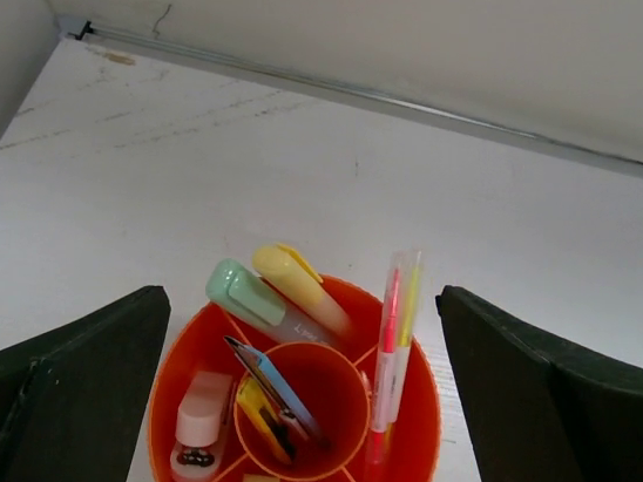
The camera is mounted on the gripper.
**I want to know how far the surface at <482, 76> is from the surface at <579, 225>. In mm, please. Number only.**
159

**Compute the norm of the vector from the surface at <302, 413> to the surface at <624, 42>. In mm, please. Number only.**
368

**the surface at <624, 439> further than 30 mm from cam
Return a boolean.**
true

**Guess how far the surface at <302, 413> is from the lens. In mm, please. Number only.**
215

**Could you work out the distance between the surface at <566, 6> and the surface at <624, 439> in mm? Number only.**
370

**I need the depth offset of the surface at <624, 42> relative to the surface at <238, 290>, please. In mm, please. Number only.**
127

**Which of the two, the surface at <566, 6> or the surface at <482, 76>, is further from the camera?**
surface at <482, 76>

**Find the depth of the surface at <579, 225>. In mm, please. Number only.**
408

